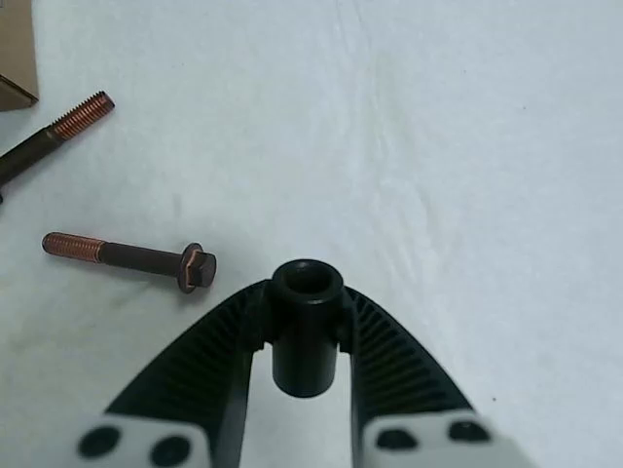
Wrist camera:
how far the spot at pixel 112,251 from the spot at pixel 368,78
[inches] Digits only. 5.1
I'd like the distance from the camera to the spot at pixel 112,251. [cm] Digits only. 17.9
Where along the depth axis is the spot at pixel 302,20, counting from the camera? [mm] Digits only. 196
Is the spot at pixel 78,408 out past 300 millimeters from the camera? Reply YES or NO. NO
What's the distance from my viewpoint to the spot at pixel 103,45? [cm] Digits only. 19.9
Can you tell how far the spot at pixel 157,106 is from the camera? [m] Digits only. 0.195
